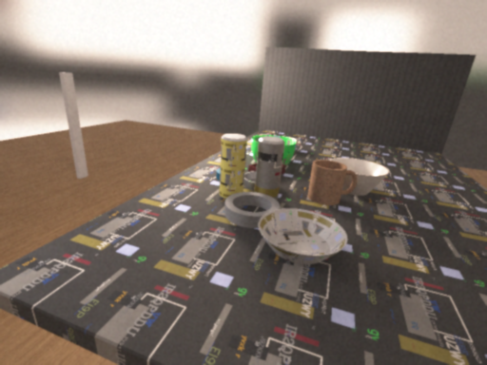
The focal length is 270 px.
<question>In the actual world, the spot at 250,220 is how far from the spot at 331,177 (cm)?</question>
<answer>20.8</answer>
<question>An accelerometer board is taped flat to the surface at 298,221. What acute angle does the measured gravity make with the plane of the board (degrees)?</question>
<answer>37</answer>
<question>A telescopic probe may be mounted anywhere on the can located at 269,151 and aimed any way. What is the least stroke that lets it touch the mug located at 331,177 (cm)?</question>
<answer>7.3</answer>
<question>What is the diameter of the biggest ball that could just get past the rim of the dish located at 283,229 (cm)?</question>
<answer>13.4</answer>
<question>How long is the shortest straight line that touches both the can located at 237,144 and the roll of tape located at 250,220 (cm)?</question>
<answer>1.1</answer>
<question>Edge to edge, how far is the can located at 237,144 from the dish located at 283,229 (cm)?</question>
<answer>12.0</answer>
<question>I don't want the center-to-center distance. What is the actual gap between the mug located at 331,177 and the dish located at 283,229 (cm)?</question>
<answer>11.5</answer>
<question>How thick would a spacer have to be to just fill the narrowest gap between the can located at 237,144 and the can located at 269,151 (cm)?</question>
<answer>2.4</answer>
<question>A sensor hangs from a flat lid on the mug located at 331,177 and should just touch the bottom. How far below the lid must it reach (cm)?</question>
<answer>7.9</answer>
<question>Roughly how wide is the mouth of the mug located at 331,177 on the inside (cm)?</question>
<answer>6.4</answer>
